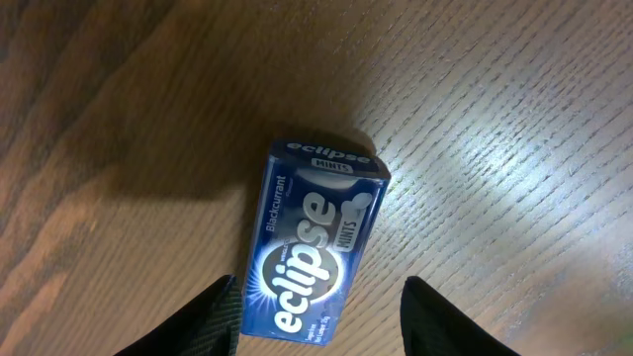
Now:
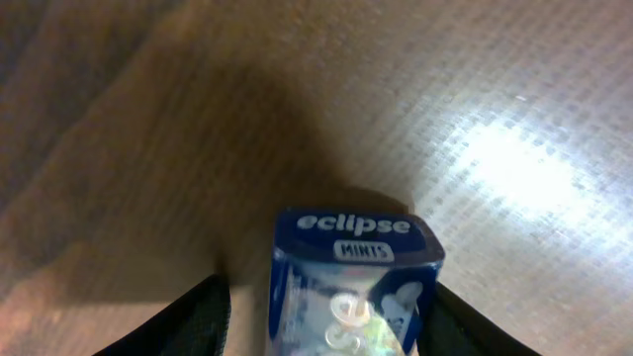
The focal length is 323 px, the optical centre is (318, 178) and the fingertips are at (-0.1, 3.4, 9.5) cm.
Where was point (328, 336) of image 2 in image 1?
[300, 230]
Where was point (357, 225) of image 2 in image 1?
[330, 153]
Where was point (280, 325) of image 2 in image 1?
[266, 215]
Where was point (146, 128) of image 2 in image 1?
[170, 74]
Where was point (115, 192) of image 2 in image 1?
[143, 124]
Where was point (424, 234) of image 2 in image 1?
[379, 166]
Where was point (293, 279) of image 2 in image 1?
[279, 179]
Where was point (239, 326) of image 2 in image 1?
[229, 231]
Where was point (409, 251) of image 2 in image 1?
[365, 171]
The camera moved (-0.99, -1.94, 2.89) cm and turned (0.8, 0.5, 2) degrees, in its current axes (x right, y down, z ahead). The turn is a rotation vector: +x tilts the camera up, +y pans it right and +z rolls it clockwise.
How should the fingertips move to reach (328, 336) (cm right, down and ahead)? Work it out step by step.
In image 1: (300, 230)
Lens distortion: small
Corrected for the turn = (300, 230) rotated by (-0.8, -0.5, -2) degrees = (299, 235)
Disparity in y = 235 - 336 = -101 px
Pixels from centre = 235 - 178 = 57 px
Depth = (focal length * move down - pixels from centre * move ahead) / disparity = (323 * (-1.94) - 57 * 2.89) / (-101) = (-626.62 - 164.73) / (-101) = -791.35 / (-101) = 7.8 cm
Right of the camera = (x - centre x) * depth / focal length = (328 - 318) * 7.8 / 323 = 0.2 cm
Down from the camera = (y - centre y) * depth / focal length = (336 - 178) * 7.8 / 323 = 3.8 cm
Offset = (right, down, depth) - fingertips = (0.2, 3.8, 7.8) - (-0.1, 3.4, 9.5) = (0.3, 0.4, -1.7) cm
Between the fingers? yes
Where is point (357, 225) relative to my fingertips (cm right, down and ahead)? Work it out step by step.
In image 1: (330, 153)
Lens distortion: small
Corrected for the turn = (330, 153) rotated by (-0.8, -0.5, -2) degrees = (326, 157)
Disparity in y = 157 - 225 = -68 px
Pixels from centre = 157 - 178 = -21 px
Depth = (focal length * move down - pixels from centre * move ahead) / disparity = (323 * (-1.94) - (-21) * 2.89) / (-68) = (-626.62 - (-60.69)) / (-68) = -565.93 / (-68) = 8.3 cm
Right of the camera = (x - centre x) * depth / focal length = (357 - 318) * 8.3 / 323 = 1.0 cm
Down from the camera = (y - centre y) * depth / focal length = (225 - 178) * 8.3 / 323 = 1.2 cm
Offset = (right, down, depth) - fingertips = (1.0, 1.2, 8.3) - (-0.1, 3.4, 9.5) = (1.1, -2.2, -1.2) cm
Between the fingers? no
